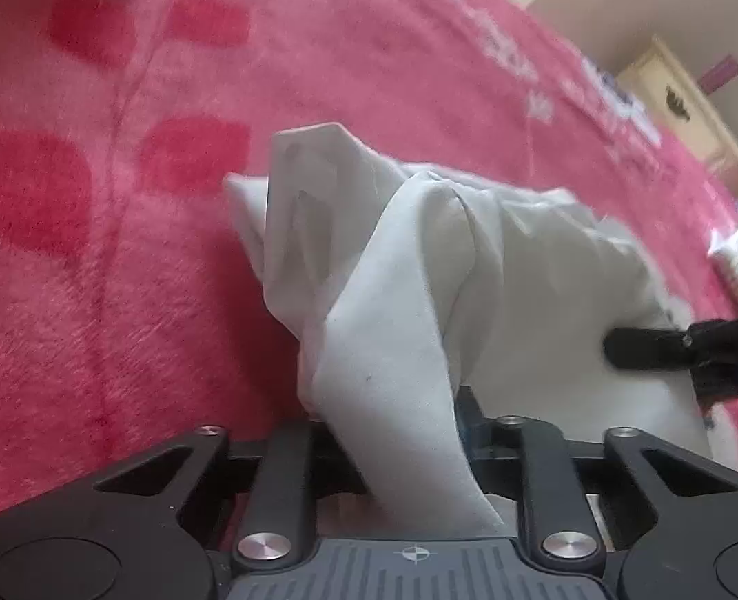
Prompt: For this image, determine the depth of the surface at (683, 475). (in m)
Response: Approximately 0.075 m

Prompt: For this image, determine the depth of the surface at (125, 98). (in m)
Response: Approximately 0.157 m

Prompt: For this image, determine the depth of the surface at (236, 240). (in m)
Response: Approximately 0.158 m

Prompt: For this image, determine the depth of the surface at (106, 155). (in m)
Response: Approximately 0.143 m

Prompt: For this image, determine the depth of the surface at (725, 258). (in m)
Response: Approximately 0.532 m

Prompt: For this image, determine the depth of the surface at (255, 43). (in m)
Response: Approximately 0.215 m

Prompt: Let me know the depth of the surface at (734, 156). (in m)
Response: Approximately 1.065 m

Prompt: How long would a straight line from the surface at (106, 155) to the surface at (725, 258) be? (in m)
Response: Approximately 0.654 m

